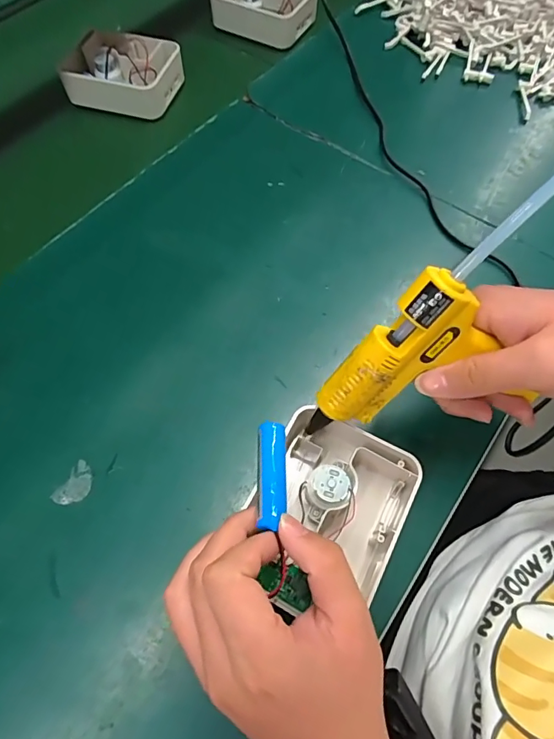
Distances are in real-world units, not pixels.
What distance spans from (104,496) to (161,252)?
22.9cm

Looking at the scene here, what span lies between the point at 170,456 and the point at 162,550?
0.228 ft

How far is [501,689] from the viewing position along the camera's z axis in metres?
0.28

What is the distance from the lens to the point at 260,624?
20.5cm

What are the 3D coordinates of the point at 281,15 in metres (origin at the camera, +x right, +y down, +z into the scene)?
(0.005, -0.468, 0.584)

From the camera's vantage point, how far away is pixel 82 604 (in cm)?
30.2

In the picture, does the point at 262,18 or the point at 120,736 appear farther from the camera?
the point at 262,18

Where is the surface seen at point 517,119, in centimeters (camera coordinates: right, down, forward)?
(29.1, -30.2, 53.6)

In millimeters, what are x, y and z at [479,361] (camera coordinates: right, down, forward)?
(118, -5, 258)

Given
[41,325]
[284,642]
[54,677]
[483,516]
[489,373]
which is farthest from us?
[483,516]

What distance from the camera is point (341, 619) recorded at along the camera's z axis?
23.4 centimetres

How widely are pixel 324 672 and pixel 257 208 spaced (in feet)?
1.33

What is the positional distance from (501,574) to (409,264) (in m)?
0.28

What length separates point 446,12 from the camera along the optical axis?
59.8 centimetres

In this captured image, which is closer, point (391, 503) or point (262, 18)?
point (391, 503)

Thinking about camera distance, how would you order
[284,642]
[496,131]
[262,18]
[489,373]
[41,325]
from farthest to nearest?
1. [262,18]
2. [496,131]
3. [41,325]
4. [489,373]
5. [284,642]

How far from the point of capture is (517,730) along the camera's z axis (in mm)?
271

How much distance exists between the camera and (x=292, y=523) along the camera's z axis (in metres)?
0.25

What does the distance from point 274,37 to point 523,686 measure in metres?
0.75

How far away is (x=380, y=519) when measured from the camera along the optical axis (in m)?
0.32

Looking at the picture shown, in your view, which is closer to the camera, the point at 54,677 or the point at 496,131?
the point at 54,677

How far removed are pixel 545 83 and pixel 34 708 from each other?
2.618 ft

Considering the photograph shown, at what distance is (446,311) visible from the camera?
0.24m
